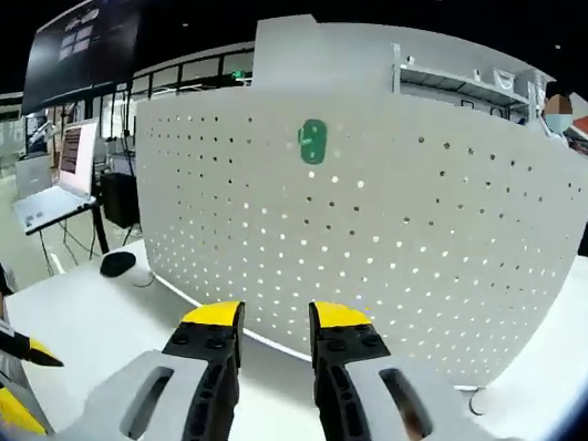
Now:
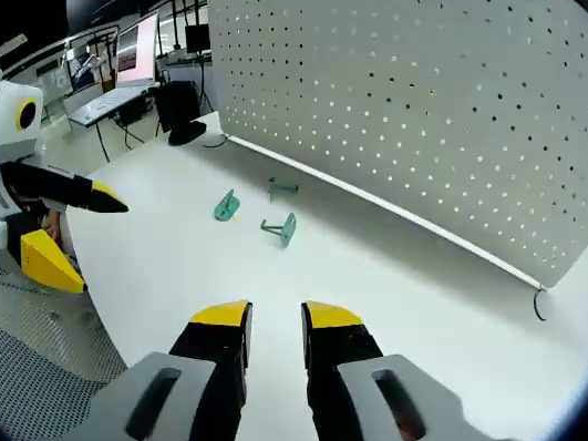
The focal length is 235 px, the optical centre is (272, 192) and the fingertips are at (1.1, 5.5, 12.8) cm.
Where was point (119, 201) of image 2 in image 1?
[54, 358]
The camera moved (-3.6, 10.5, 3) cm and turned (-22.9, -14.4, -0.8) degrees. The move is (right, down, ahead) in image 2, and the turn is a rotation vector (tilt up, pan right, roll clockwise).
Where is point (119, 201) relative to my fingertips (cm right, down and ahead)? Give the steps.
Match in image 1: (54, 358)
Lens distortion: too large to triangulate
Depth ~ 20.2 cm
Right of the camera ~ -15.7 cm
Down from the camera ~ 0.9 cm
From the fingertips = (right, down, depth) - fingertips = (-15.7, 0.9, 20.2) - (1.1, 5.5, 12.8) = (-16.8, -4.6, 7.4) cm
Is that point where the fingertips would close? no
